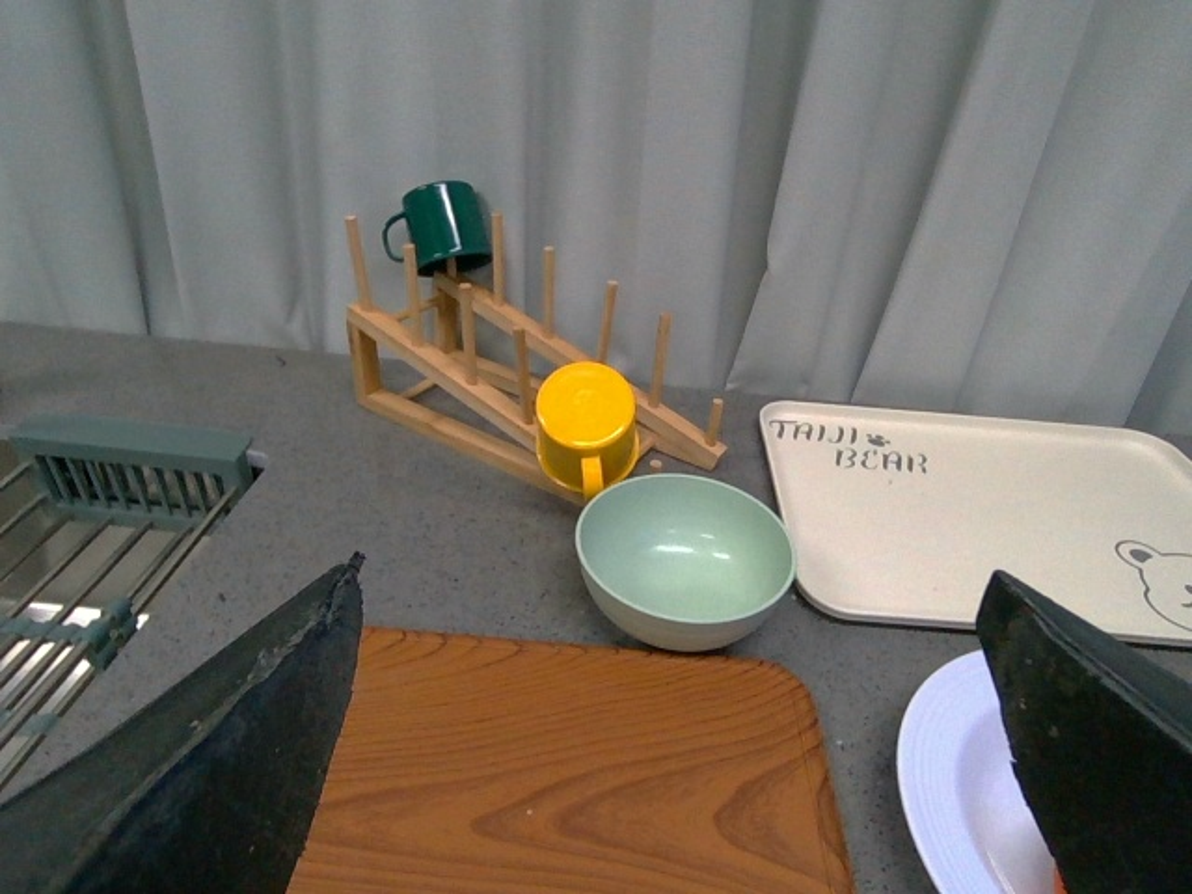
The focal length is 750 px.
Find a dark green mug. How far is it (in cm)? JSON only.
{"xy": [440, 213], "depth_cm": 66.2}
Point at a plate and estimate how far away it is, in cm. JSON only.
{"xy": [971, 820], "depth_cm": 35.9}
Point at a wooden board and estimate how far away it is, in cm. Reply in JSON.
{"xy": [503, 764], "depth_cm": 38.4}
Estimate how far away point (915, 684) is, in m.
0.457
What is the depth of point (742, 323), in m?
0.725
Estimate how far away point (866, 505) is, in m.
0.605
